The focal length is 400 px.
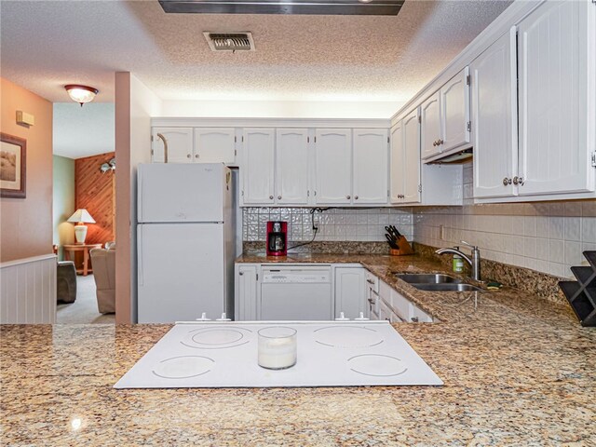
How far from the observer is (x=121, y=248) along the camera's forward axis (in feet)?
10.7

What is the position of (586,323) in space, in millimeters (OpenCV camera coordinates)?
(1037, 360, 1456)

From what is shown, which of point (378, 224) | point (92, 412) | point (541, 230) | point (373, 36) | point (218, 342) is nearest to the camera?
point (92, 412)

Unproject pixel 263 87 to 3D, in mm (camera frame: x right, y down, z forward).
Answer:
(-312, -1219, 3617)

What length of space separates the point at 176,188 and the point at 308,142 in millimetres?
1324

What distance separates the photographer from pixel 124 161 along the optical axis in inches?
129

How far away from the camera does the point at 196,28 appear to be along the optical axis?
245cm

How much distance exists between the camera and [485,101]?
193cm

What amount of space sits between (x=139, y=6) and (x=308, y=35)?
3.26ft

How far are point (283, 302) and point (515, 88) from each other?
246 centimetres

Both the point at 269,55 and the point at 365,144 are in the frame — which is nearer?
the point at 269,55

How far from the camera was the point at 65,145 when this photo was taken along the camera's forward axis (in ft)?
24.3

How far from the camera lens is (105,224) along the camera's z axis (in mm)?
8727

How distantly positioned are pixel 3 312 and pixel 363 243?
3.20 metres

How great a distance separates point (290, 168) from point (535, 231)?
87.5 inches

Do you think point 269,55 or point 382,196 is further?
point 382,196

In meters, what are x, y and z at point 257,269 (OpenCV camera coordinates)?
(-0.35, 0.40, 3.53)

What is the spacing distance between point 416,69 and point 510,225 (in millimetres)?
1502

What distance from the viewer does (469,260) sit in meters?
2.66

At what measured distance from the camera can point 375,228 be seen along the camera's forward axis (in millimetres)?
4223

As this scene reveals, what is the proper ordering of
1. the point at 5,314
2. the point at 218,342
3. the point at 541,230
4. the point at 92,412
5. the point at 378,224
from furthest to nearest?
the point at 378,224 → the point at 5,314 → the point at 541,230 → the point at 218,342 → the point at 92,412

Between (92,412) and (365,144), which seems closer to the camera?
(92,412)

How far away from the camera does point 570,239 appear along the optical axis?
6.07ft
